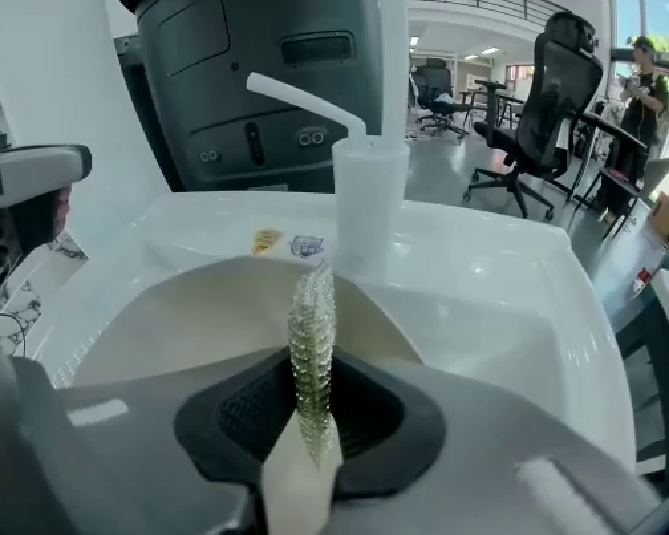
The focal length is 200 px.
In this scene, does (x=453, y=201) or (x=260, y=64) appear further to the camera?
(x=453, y=201)

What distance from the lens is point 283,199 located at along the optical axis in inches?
9.88

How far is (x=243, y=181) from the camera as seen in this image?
1.256 ft

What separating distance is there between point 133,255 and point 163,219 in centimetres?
8.5

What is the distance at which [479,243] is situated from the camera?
0.636 feet

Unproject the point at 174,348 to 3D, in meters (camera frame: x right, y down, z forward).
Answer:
(-0.166, 0.091, 0.168)

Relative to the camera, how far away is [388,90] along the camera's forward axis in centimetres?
8.8

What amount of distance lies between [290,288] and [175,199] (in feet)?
1.027

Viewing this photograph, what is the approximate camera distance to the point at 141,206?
29.4cm

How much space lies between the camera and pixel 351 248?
0.567 feet

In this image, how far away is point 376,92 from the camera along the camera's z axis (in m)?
0.282

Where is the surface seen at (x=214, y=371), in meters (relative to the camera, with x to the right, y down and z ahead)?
(-0.050, 0.046, 0.073)

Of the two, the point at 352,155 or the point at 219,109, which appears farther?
the point at 219,109

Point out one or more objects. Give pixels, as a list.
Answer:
- scrubber [313,320]

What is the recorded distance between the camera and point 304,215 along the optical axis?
24.1 cm

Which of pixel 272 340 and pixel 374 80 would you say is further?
pixel 374 80

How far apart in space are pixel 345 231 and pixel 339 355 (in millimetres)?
100

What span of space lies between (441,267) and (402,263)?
3.8cm
